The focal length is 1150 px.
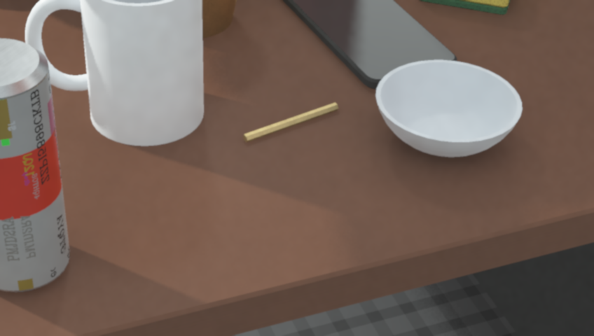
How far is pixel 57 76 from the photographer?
74.3 centimetres

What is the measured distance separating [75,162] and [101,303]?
0.129m

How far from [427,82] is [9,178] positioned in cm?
31.4

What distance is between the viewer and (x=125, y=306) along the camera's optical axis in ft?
2.047

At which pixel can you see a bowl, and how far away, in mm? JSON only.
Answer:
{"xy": [447, 106], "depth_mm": 778}

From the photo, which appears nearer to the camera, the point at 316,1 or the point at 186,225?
the point at 186,225

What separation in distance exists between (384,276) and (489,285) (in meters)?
1.128

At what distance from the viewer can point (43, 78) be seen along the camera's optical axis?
56.3cm

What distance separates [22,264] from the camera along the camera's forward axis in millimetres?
613

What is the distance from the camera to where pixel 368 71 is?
2.639 feet

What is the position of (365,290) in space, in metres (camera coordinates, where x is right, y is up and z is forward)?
(0.040, -0.071, 0.669)

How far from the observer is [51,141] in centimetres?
58.8

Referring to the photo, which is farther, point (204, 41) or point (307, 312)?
point (204, 41)

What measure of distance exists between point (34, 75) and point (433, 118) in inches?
11.91

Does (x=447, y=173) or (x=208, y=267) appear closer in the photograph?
(x=208, y=267)

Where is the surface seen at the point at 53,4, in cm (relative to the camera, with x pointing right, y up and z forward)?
(-15.0, 10.1, 70.9)

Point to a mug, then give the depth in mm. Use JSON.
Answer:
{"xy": [135, 66], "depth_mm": 703}

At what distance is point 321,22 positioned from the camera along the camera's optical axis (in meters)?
0.855

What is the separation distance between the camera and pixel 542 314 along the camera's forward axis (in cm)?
162.7
